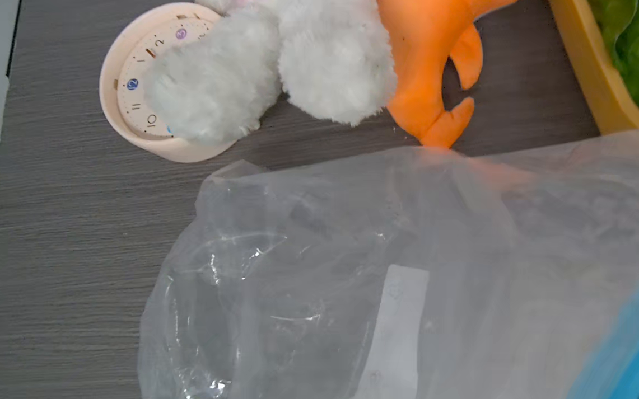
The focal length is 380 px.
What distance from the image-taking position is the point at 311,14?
0.730 feet

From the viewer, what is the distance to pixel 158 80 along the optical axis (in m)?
0.269

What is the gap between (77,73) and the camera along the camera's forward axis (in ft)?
1.422

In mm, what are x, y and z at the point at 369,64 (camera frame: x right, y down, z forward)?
(29, -69, 209)

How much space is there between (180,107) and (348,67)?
0.117 meters

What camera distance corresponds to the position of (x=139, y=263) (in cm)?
35.9

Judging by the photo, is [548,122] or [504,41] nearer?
[548,122]

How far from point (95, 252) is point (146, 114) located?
0.118 metres

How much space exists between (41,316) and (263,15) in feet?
0.963

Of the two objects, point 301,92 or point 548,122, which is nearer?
point 301,92

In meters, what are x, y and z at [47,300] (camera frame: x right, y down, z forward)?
(-0.216, 0.081, 0.374)

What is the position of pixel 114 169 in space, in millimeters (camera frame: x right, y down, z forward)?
(-172, -23, 391)

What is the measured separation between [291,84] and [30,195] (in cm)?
30.1

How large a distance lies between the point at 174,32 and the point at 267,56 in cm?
11.6

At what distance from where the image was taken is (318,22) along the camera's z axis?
0.213m

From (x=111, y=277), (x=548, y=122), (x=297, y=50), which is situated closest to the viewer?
(x=297, y=50)

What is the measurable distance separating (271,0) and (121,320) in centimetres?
26.3

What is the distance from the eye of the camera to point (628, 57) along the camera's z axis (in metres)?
0.198

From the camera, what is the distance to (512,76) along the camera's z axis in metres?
0.293

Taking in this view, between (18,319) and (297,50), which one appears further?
(18,319)

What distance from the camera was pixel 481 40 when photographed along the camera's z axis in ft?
1.017

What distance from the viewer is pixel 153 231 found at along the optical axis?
364 millimetres

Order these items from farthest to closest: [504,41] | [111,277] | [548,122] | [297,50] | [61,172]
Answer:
[61,172] > [111,277] > [504,41] > [548,122] > [297,50]
